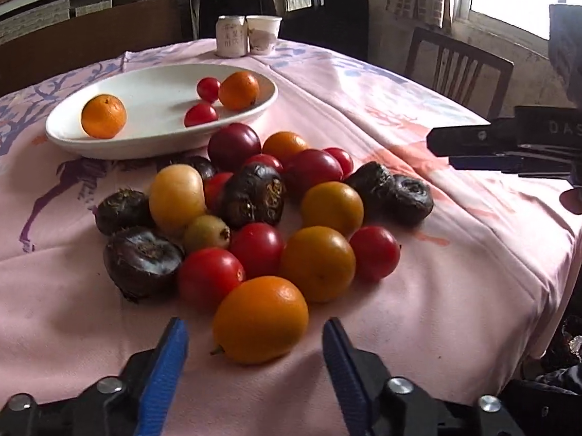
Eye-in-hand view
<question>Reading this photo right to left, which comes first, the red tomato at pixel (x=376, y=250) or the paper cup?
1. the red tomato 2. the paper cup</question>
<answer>1</answer>
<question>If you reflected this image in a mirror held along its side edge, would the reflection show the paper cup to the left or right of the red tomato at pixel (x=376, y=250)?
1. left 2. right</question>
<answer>2</answer>
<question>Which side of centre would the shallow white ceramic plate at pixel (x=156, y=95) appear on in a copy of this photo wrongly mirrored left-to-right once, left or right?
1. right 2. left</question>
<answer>1</answer>
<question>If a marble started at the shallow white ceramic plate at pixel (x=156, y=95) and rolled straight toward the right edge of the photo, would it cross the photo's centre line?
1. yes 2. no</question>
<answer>1</answer>
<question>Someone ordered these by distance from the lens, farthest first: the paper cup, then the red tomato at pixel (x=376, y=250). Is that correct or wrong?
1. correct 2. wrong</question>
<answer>1</answer>
